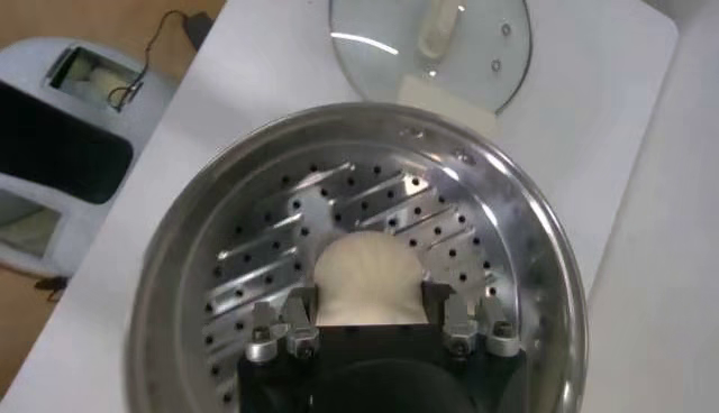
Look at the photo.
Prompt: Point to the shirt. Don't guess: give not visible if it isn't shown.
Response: not visible

Prompt: I want to know how far the baozi is from the camera. In mm, please. Digits only. Don't guess: give not visible if it isn't shown.
Response: 224

Prompt: At which pixel can you see the steamer, and how far away, in mm? Don't guess: give not visible if it isn't shown.
Response: x=538, y=263, 280 millimeters

